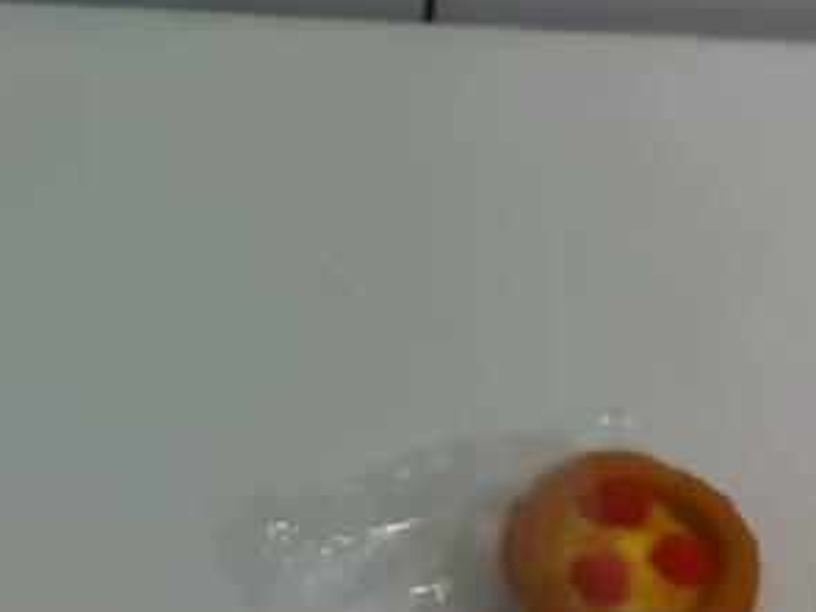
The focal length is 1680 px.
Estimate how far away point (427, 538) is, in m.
0.53
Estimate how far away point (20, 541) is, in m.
0.53
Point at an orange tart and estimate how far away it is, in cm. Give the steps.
Position in the image: (629, 558)
Edge pixels: (504, 559), (756, 559)
Apparent span = 756 - 504 = 252 px
Actual span: about 7.2 cm
Depth = focal length * actual span / apparent span = 1680 * 7.2 / 252 = 48.0 cm
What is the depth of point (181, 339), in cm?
59.5
